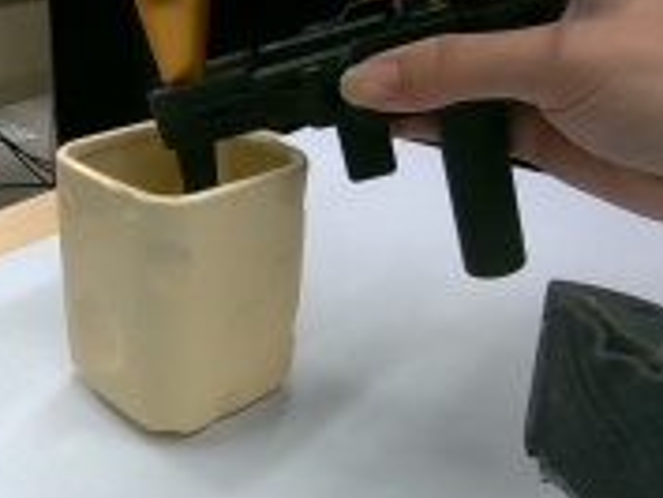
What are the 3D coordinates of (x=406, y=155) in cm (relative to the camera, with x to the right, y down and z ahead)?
(5.6, -7.5, 68.3)

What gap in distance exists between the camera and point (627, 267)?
0.52 metres

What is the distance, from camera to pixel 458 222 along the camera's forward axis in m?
0.34

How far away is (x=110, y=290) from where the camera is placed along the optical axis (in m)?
0.31

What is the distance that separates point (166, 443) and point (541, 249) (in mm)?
294

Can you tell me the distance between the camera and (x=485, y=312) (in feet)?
1.50

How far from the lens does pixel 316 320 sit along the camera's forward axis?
1.430ft

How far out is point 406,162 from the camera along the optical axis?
66.6cm

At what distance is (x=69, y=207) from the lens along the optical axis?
312 mm

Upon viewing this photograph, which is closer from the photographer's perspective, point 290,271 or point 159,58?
point 159,58

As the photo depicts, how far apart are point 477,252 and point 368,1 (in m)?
0.11

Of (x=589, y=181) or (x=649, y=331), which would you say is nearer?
(x=649, y=331)

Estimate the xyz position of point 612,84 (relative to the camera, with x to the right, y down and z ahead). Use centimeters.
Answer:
(8.0, -4.8, 26.1)

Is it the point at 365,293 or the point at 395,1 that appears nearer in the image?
the point at 395,1

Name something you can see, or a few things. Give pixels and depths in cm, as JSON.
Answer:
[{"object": "cup", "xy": [181, 278], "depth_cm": 29.5}]

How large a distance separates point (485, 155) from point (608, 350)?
9.25 inches

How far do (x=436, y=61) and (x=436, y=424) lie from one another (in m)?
0.17

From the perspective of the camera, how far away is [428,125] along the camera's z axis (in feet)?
1.07
